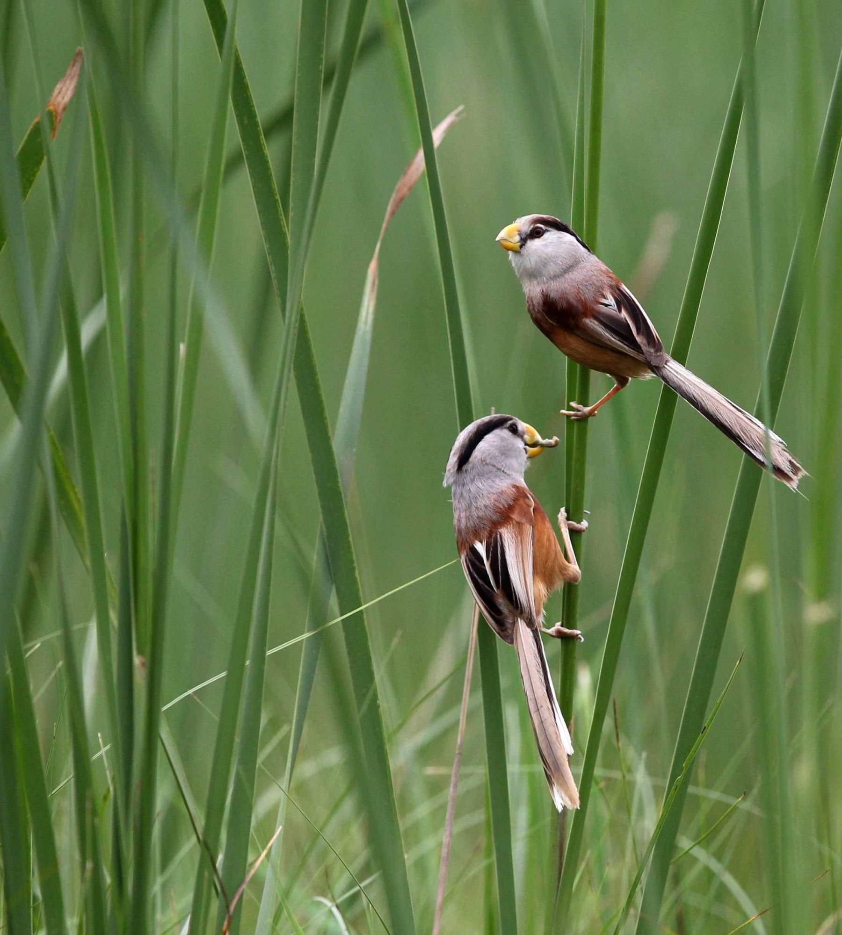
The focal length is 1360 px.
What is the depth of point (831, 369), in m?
0.462
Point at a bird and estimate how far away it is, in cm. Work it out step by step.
Location: (514, 568)
Opposite edges: (483, 420), (565, 807)
Apparent span = √((565 − 483)² + (807 − 420)²) = 396 px
Actual span ≈ 16.5 cm
Distance from the camera = focal length × actual span ÷ apparent span = 1360 × 16.5 ÷ 396 = 56.7 cm
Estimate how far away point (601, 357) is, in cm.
59.3
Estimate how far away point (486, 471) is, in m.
0.589
